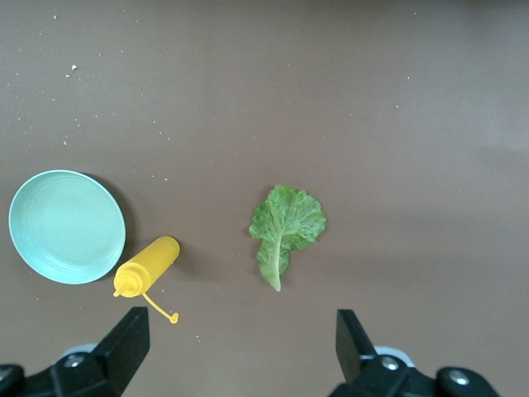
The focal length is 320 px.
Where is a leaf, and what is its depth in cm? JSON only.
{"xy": [289, 221], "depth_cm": 52.5}
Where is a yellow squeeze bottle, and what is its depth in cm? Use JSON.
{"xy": [136, 275], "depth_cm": 41.0}
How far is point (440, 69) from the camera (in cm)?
49.5
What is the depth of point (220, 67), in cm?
50.2
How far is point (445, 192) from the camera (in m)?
0.53
